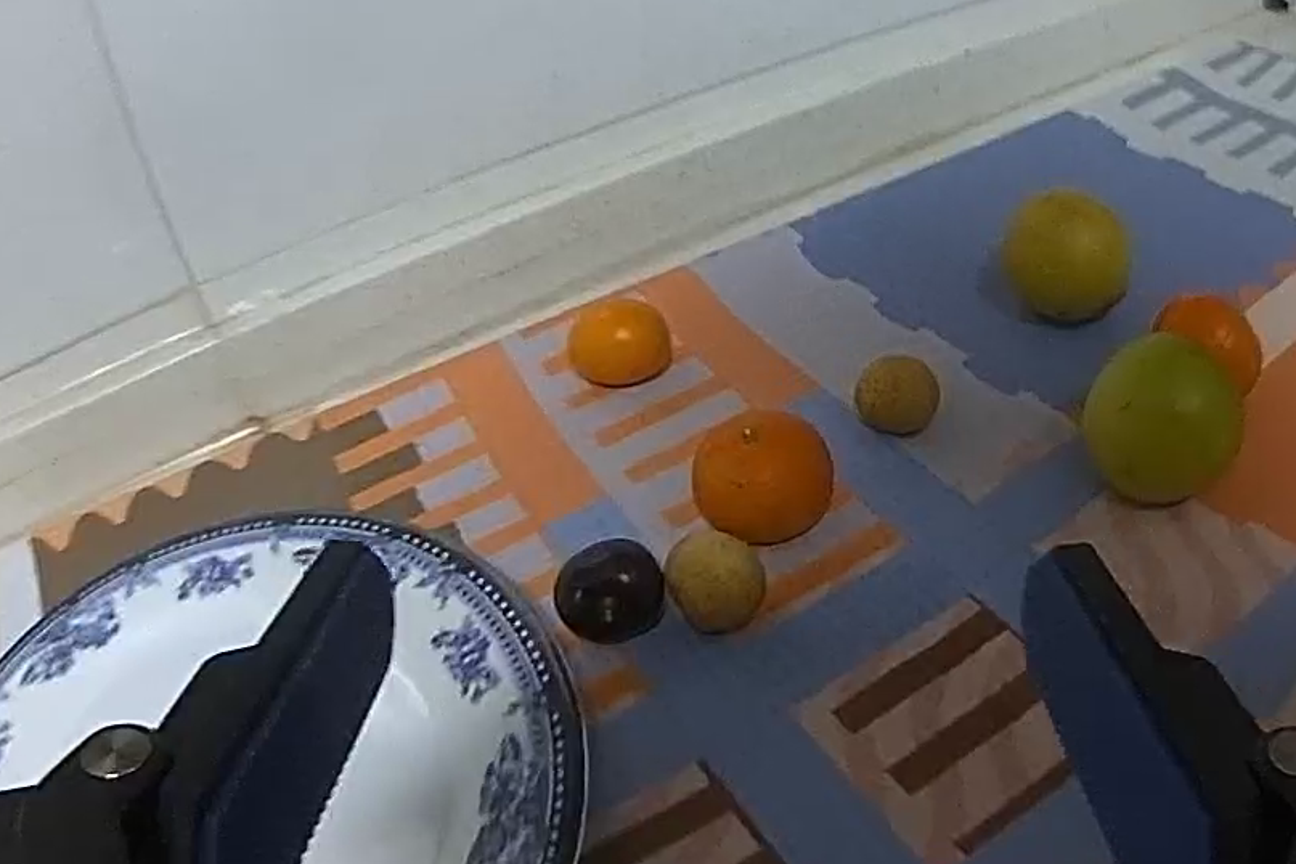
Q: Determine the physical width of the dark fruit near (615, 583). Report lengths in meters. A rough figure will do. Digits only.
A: 0.03
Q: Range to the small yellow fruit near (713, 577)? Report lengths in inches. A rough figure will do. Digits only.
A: 10
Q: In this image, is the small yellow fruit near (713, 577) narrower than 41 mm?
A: Yes
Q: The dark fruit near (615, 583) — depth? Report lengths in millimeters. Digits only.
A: 254
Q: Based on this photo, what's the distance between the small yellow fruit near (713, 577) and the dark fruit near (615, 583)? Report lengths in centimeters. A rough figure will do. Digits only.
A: 3
